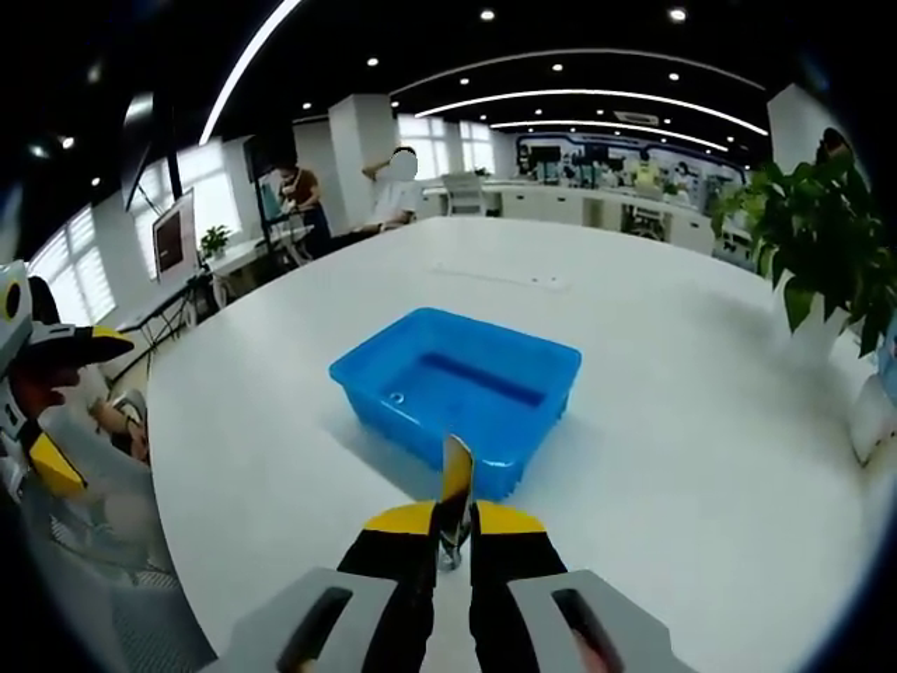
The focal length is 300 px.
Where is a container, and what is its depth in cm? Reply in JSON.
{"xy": [454, 383], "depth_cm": 27.7}
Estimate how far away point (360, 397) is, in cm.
20.9
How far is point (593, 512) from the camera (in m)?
0.159
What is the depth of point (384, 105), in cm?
260.1
